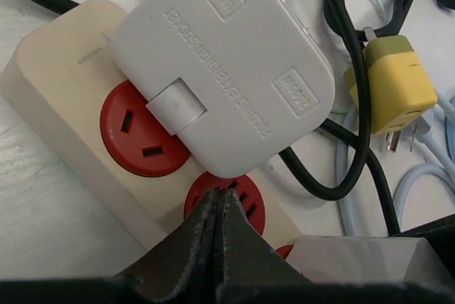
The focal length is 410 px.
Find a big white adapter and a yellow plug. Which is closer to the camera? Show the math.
Big white adapter: at (226, 65), depth ≈ 12.8 cm
Yellow plug: at (402, 89), depth ≈ 21.6 cm
Compare the depths: 12.8 < 21.6
Closer to the camera: big white adapter
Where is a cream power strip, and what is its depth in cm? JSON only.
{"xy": [61, 73], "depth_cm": 13.3}
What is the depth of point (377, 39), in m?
0.229
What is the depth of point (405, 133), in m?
0.279
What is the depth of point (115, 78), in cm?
14.3
